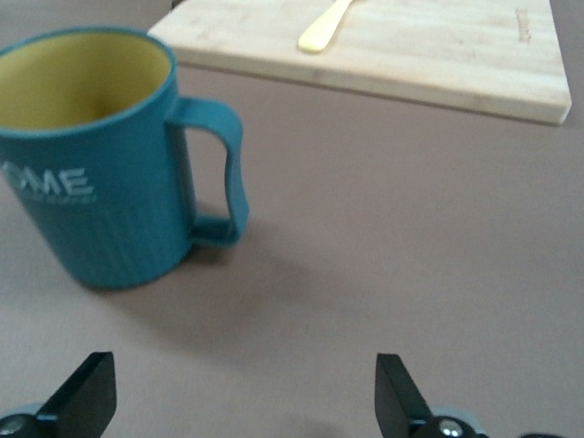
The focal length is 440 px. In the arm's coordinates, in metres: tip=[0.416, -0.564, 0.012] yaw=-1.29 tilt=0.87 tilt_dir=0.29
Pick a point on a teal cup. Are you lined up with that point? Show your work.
Teal cup: at (78, 110)
Where the gripper would land if lowered straight down: (248, 402)
Error right in the picture: about -0.086 m
Error up in the picture: about 0.123 m
Picture right, in the arm's axes = (cos(yaw), sin(yaw)) = (cos(-1.29), sin(-1.29)) = (0.277, -0.961)
Picture up, in the arm's axes = (-sin(yaw), cos(yaw)) = (0.961, 0.277)
Move = error right * picture right + error up * picture up = -0.086 * (0.277, -0.961) + 0.123 * (0.961, 0.277) = (0.094, 0.117) m
Target = tip + move = (0.416, -0.564) + (0.094, 0.117) = (0.510, -0.447) m
Distance to move = sqrt(0.094^2 + 0.117^2) = 0.150 m
Lined up (within 0.02 m)? 0.150 >= 0.02, so no
